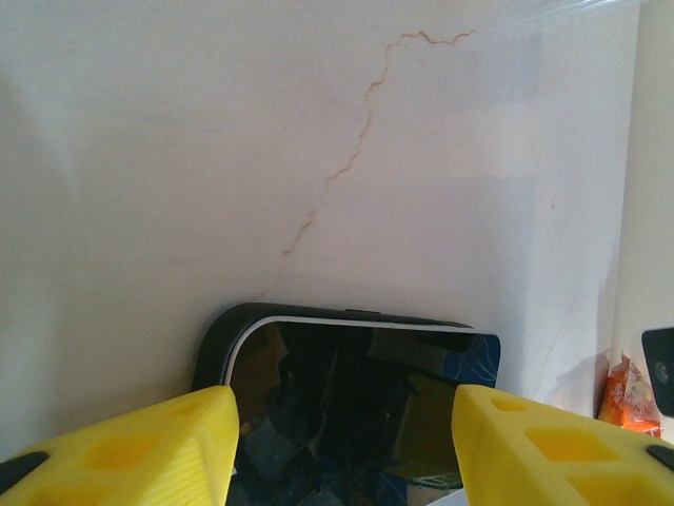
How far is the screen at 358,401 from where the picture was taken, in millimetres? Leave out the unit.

133

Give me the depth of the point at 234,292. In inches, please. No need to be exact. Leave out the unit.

4

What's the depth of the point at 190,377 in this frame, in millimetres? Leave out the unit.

102

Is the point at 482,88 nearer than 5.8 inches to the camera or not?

no

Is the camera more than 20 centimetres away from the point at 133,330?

no

